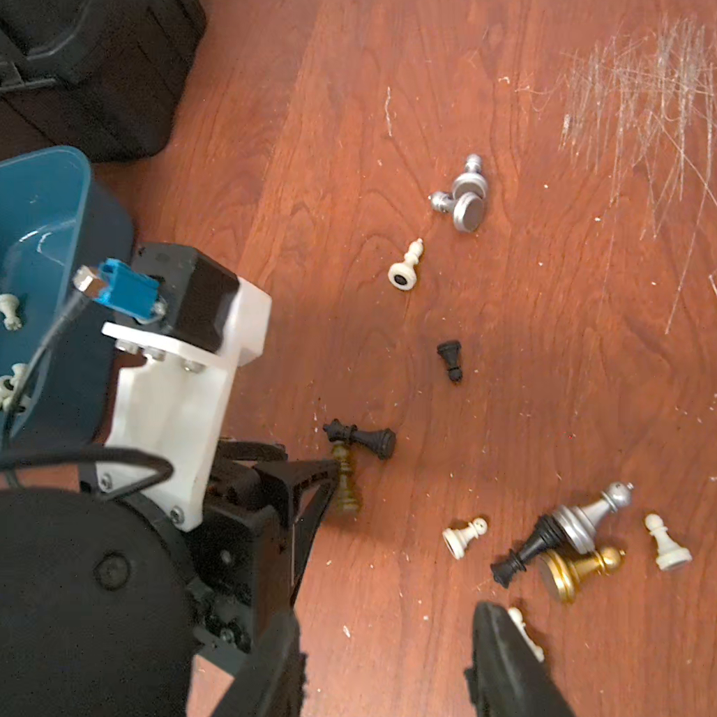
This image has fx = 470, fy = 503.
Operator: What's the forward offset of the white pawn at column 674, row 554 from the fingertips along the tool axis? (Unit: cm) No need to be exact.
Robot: Roughly 10 centimetres.
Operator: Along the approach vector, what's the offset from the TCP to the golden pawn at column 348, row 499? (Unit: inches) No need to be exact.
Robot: Roughly 6 inches.
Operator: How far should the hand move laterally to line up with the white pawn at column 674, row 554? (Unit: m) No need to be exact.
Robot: Right by 0.13 metres.
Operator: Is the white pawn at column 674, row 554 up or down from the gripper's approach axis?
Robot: Down.
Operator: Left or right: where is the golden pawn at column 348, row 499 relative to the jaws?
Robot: Left.
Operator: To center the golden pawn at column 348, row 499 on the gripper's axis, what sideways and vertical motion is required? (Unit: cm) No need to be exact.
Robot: Left by 3 centimetres, then down by 10 centimetres.
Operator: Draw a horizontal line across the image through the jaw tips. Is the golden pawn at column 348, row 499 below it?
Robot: No.
